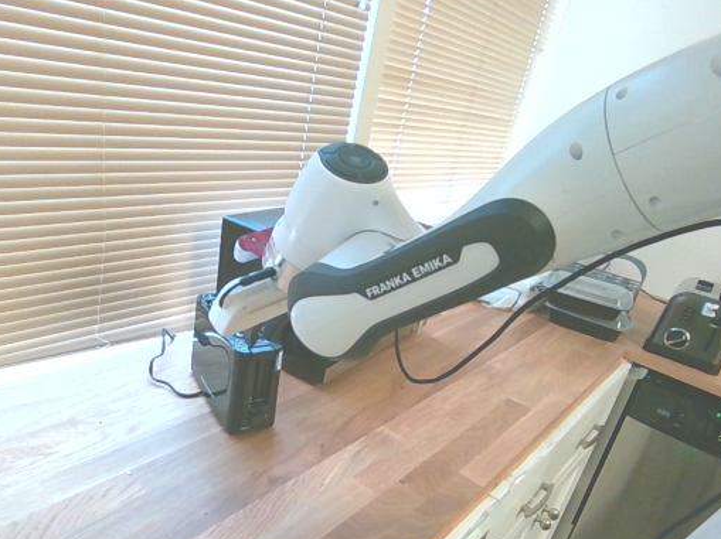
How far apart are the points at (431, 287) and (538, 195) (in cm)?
10.2
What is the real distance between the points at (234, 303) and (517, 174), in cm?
34.0
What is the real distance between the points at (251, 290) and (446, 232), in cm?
28.1
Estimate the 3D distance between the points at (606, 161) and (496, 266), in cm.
9.5
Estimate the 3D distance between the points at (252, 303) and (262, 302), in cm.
1.8
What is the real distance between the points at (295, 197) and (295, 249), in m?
0.060
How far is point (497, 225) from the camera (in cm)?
39.6
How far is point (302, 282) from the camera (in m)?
0.518
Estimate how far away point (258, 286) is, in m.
0.649
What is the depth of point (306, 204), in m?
0.556
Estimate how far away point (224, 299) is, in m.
0.633
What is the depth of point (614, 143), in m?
0.367
